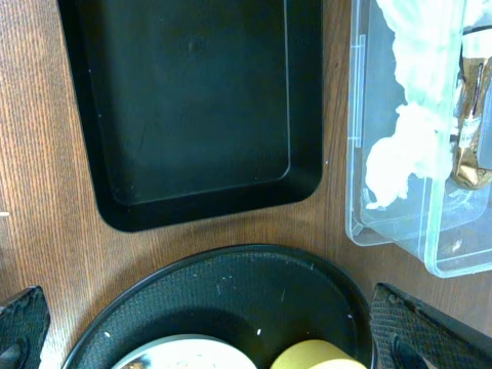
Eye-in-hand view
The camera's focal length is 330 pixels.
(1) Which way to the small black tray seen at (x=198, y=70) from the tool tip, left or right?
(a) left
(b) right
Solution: a
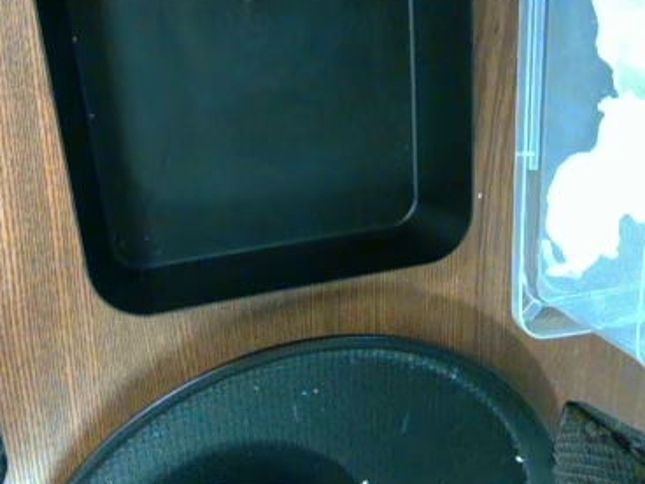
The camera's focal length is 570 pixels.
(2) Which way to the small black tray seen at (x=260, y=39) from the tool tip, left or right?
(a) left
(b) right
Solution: a
